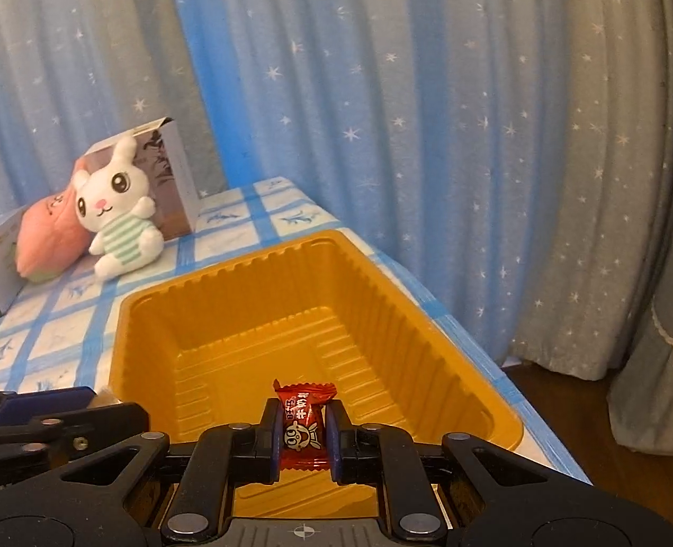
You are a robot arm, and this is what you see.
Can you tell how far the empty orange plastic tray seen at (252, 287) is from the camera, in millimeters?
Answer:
359 mm
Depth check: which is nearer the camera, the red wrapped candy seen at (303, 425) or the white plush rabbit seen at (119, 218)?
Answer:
The red wrapped candy
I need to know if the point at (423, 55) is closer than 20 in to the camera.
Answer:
No
